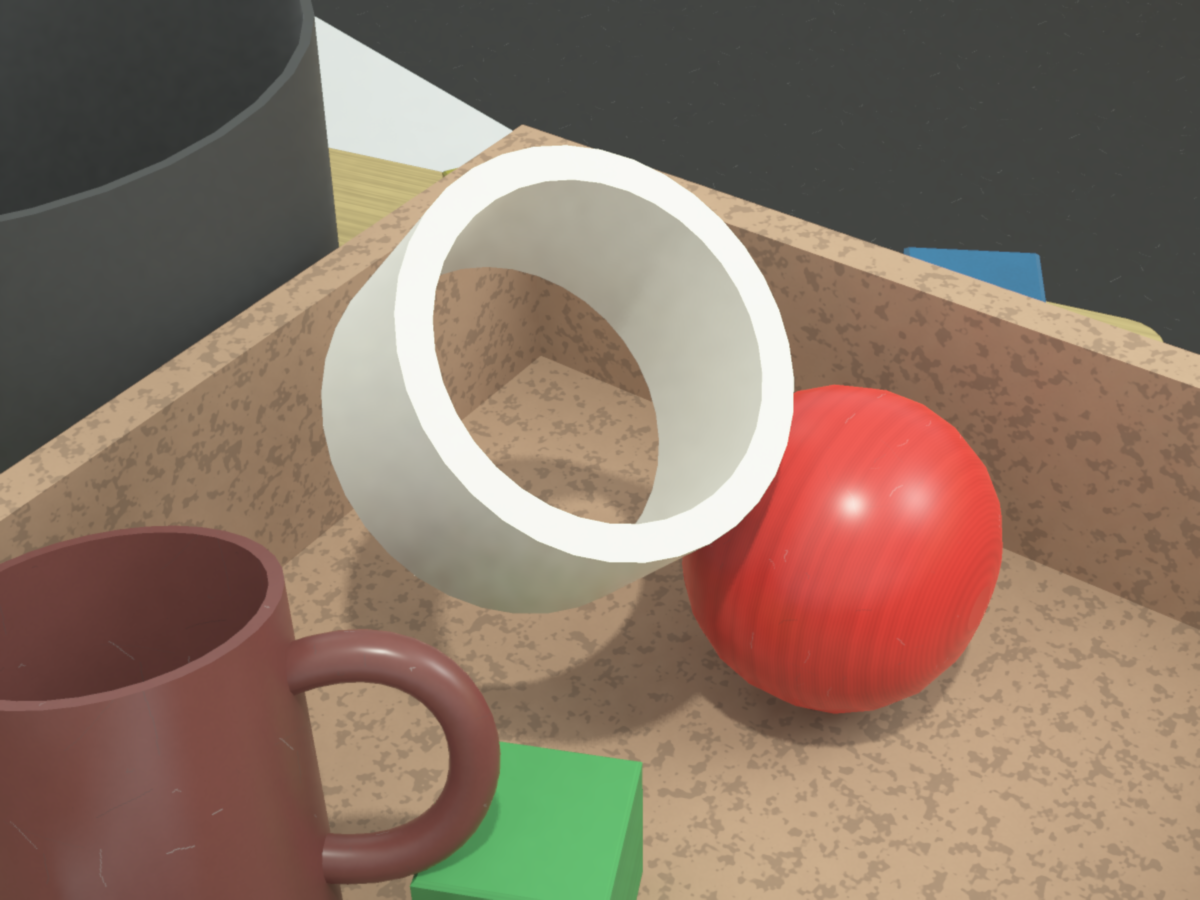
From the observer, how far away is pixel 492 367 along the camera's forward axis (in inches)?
20.29

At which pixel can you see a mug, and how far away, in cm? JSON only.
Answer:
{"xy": [200, 732], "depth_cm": 29.6}

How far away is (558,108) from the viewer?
2.605 metres

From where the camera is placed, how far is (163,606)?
0.351 m

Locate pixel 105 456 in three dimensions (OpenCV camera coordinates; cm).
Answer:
(-11.4, 0.2, 39.2)

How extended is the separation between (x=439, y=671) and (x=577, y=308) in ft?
0.709

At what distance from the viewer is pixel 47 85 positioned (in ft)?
1.885

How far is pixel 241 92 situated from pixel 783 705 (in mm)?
275

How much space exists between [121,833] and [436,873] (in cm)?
6.8

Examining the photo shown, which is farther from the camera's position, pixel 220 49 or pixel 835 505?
pixel 220 49

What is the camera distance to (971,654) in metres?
0.434

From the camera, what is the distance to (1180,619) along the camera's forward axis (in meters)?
0.441

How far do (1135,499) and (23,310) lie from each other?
0.278m

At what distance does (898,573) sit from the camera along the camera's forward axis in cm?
37.0

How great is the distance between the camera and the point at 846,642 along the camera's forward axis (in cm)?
37.4

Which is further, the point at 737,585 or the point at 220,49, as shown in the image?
the point at 220,49

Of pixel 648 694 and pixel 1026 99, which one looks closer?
pixel 648 694

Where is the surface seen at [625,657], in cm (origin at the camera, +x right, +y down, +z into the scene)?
(0.7, 5.3, 43.5)
